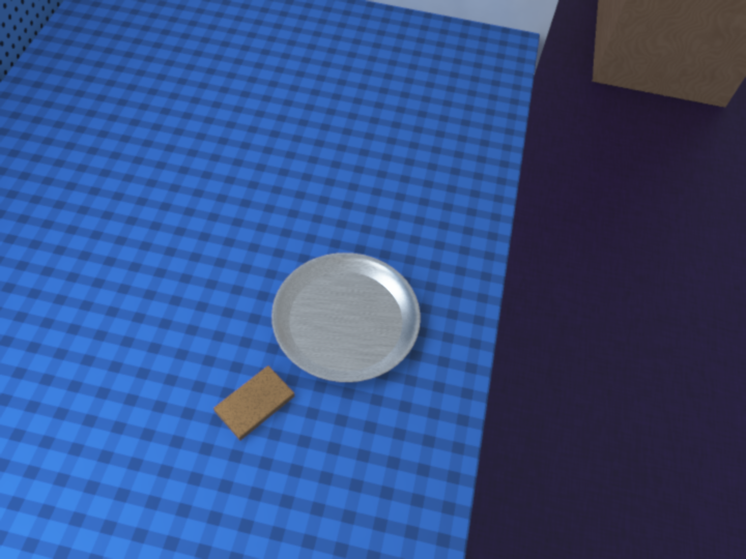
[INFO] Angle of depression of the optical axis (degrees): 57 degrees
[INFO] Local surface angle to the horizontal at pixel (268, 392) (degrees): 0 degrees
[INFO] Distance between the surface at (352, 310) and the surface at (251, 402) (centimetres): 14cm
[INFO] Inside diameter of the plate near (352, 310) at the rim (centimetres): 15cm
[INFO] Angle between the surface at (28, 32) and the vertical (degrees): 0 degrees
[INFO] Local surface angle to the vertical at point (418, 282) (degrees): 90 degrees
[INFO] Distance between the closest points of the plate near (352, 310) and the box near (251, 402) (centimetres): 2cm
